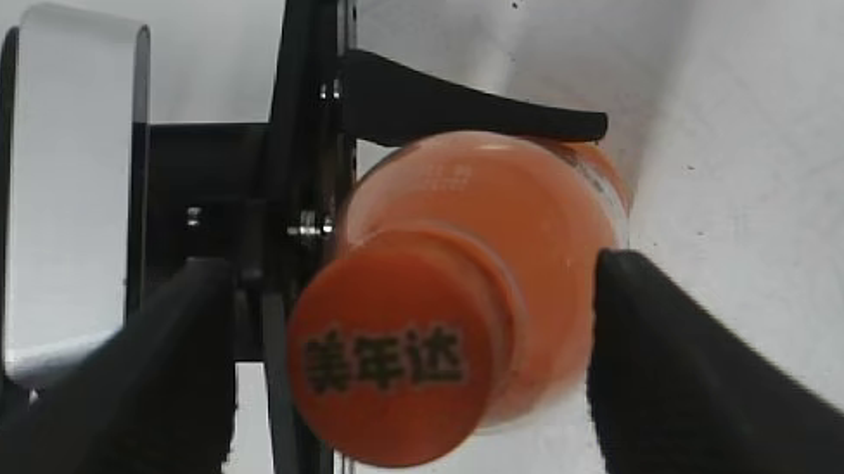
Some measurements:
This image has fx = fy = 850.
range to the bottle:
4.4 inches
